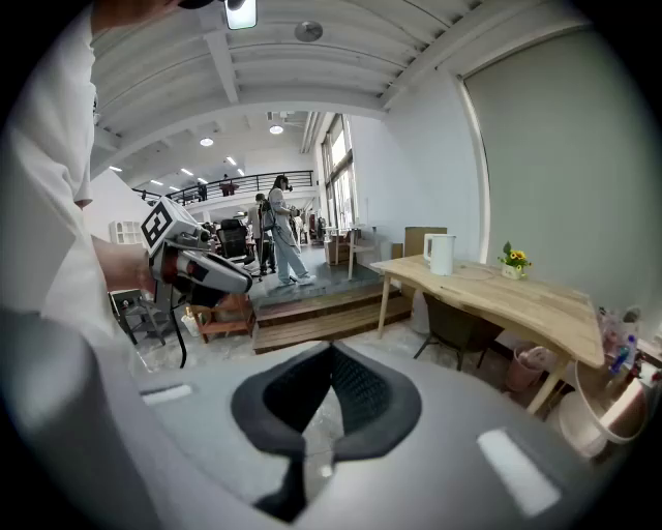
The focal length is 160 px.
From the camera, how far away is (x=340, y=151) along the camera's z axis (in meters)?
4.226

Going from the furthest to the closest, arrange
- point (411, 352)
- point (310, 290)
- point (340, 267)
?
point (340, 267) > point (310, 290) > point (411, 352)

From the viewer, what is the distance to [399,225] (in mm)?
2065

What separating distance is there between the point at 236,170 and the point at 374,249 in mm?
7337

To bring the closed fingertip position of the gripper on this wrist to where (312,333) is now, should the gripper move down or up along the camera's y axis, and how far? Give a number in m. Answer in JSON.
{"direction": "down", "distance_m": 0.637}

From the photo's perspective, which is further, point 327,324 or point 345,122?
point 345,122

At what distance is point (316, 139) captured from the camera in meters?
5.408

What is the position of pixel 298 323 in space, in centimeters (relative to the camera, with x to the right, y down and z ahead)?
(-37.3, 65.6, 163.1)

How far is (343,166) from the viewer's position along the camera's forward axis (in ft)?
13.264

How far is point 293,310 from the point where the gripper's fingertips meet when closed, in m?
1.756

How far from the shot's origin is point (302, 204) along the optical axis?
21.785ft

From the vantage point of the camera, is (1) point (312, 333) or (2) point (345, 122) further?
(2) point (345, 122)

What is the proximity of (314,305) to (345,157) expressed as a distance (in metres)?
3.923

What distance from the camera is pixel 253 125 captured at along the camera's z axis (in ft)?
16.199

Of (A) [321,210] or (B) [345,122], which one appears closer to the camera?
(B) [345,122]

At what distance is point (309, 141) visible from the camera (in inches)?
223.36

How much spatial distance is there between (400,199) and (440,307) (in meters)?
1.671

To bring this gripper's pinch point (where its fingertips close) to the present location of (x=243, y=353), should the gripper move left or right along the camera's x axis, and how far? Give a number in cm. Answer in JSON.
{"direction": "left", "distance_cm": 87.6}

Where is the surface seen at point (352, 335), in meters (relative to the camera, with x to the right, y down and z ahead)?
(0.201, 0.737, 1.503)

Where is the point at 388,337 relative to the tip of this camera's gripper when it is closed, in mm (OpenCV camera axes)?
(557, 679, 1299)

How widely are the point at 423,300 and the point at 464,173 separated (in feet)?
4.031

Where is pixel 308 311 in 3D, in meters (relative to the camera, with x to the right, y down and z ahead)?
(-0.264, 0.529, 1.691)

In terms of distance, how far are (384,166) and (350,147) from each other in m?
2.062

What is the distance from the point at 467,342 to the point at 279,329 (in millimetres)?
1587

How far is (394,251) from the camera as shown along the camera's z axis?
86.14 inches

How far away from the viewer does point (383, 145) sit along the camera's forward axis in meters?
1.998

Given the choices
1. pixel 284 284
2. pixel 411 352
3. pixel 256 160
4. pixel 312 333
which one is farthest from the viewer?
pixel 256 160
